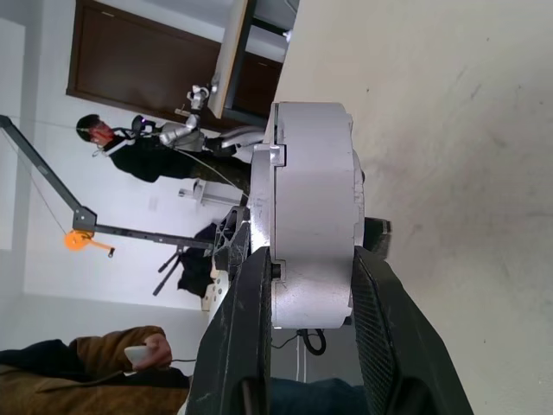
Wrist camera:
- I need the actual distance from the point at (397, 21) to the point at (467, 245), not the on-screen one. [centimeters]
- 20.2 centimeters
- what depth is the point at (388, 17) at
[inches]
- 11.7 inches
